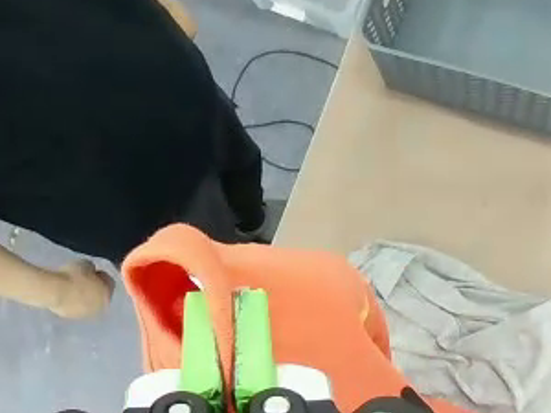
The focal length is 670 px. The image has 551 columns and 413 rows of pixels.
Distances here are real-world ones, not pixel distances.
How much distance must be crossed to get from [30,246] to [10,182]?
1.283 meters

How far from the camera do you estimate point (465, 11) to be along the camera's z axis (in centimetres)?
74.0

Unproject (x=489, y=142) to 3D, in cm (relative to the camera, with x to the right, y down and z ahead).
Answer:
(23.7, -6.6, 70.6)

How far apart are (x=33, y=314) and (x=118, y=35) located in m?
1.319

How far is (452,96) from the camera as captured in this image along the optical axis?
0.683 meters

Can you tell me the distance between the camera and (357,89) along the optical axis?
760 millimetres

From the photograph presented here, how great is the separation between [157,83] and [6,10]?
0.236 metres

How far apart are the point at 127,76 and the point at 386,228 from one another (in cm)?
32.8

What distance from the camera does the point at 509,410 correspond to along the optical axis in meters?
0.617

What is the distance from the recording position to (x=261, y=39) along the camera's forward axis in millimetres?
1802

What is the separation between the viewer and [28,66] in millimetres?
587

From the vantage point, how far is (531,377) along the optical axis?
2.007 feet

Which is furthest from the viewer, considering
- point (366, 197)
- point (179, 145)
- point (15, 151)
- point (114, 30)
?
point (179, 145)

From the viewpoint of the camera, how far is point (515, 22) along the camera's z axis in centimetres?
72.2

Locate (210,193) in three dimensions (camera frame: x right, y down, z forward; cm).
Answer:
(-9.6, -1.8, 97.5)

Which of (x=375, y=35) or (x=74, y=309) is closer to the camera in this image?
(x=375, y=35)

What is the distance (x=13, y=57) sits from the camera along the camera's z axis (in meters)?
0.569

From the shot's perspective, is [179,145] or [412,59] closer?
[412,59]

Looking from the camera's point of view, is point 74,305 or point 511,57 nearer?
point 511,57

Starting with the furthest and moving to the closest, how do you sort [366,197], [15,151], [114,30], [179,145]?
[179,145] > [366,197] > [114,30] > [15,151]

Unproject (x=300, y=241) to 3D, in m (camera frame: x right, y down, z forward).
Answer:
(0.028, 0.039, 0.734)

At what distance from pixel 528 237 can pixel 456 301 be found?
0.346 ft

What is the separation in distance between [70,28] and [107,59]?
6.2 cm
